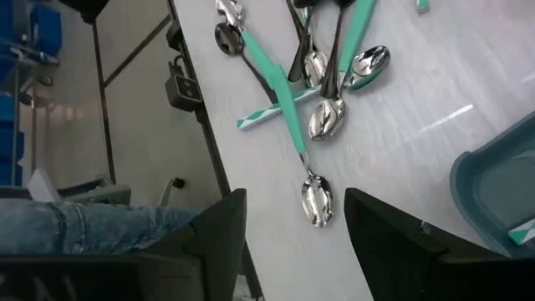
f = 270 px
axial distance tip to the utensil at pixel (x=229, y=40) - 33 cm
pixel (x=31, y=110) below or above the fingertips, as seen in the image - above
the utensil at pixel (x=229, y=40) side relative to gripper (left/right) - left
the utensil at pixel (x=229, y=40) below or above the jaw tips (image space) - above
